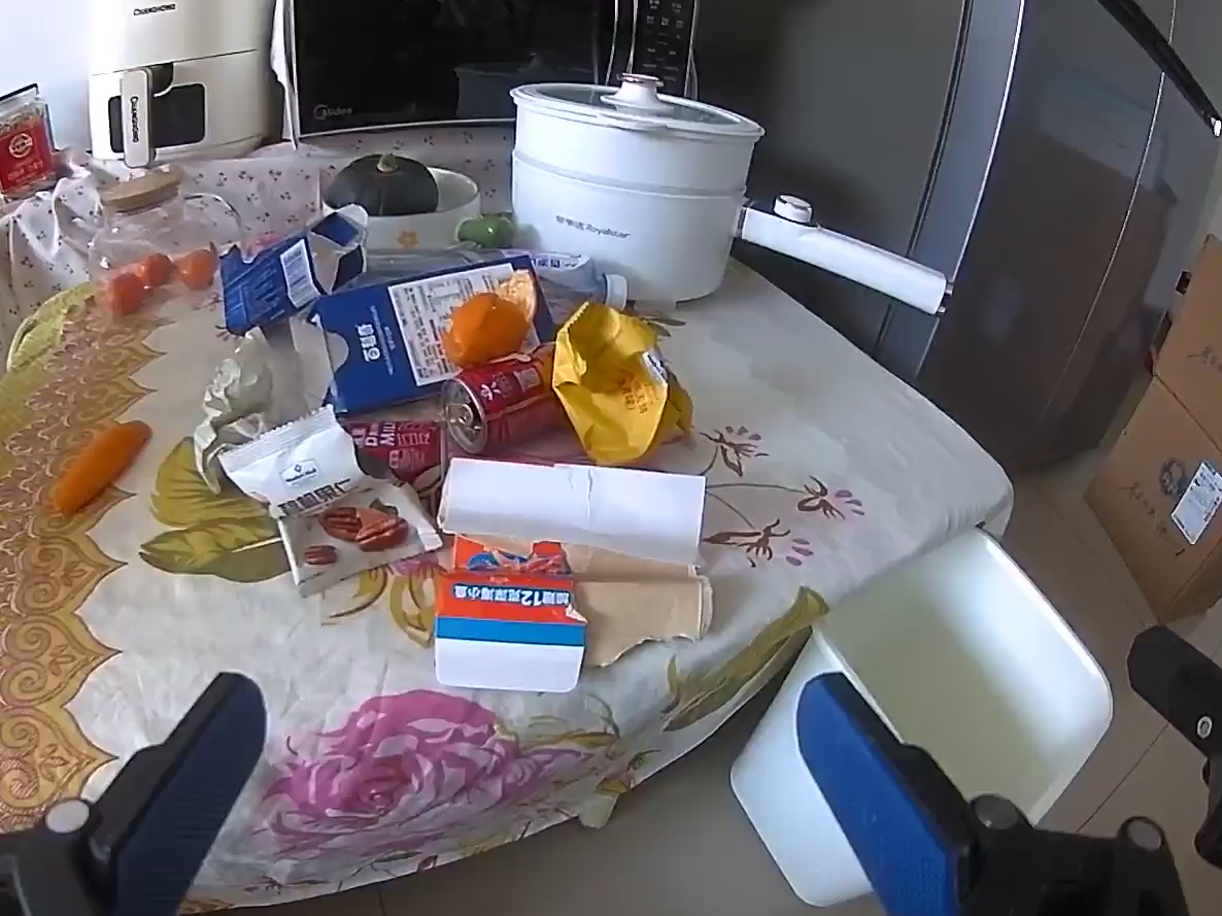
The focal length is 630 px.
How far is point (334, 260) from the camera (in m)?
0.396
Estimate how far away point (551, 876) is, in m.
0.474
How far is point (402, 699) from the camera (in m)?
0.261
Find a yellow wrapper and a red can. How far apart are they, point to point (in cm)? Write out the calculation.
Yellow wrapper: pixel (616, 388), depth ≈ 37.1 cm
Red can: pixel (502, 402), depth ≈ 35.7 cm
Offset in the image plane ≈ 6.8 cm
Depth offset = 37.1 − 35.7 = 1.4 cm
Straight-line distance = √(offset in the image plane² + depth offset²) = √(6.8² + 1.4²) = 6.9 cm
